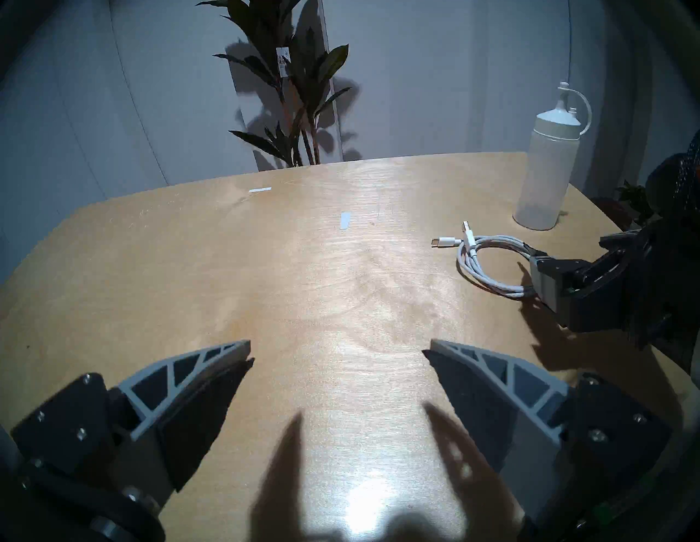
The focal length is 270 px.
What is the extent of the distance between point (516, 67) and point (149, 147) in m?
2.259

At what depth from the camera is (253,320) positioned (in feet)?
0.813

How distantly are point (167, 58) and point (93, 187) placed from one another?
1.024m

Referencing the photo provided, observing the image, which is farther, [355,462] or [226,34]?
[226,34]

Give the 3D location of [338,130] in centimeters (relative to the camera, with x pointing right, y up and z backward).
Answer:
(-3.5, 81.1, -151.1)

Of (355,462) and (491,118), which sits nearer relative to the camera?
(355,462)

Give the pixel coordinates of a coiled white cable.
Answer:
(489, 267)

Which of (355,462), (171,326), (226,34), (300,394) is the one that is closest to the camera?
(355,462)

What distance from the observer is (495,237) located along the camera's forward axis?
0.921ft

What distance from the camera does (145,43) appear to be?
1187 millimetres

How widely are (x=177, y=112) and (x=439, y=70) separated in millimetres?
1589

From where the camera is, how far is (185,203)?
50.5cm

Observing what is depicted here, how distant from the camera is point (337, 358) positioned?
20.7 centimetres

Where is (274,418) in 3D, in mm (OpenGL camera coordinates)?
(-49, -104, -176)

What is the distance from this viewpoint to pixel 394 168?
0.483 metres

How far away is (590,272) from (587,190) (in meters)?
2.352

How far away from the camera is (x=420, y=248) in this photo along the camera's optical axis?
0.972 feet

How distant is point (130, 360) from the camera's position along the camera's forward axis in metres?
0.227
